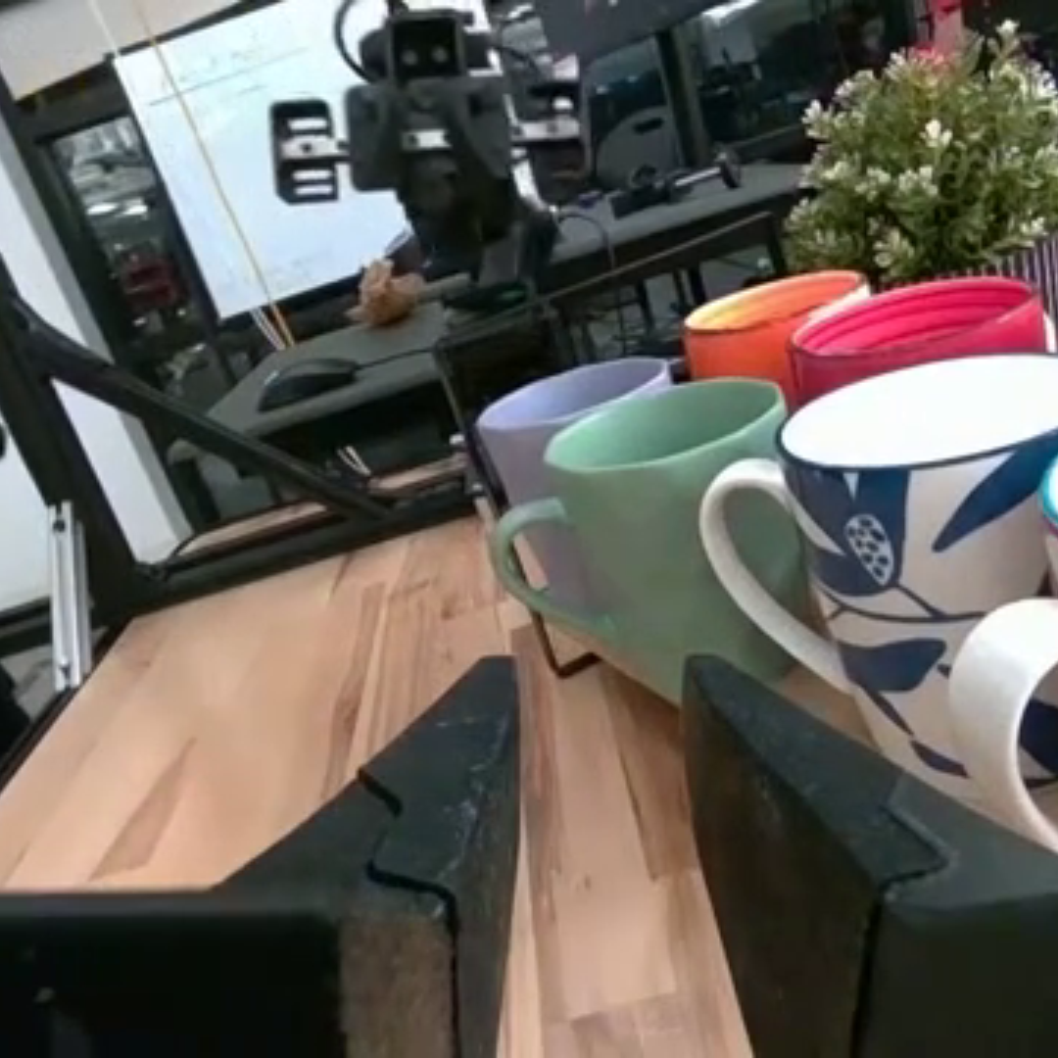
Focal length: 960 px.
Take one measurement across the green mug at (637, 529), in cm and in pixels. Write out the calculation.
Actual size ≈ 10.9 cm
Endpoints: (636, 402), (640, 678)
Apparent size = √((640 - 636)² + (678 - 402)²) = 276 px
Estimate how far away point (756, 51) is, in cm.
279.9
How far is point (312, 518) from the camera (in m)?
0.822
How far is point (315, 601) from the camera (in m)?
0.701
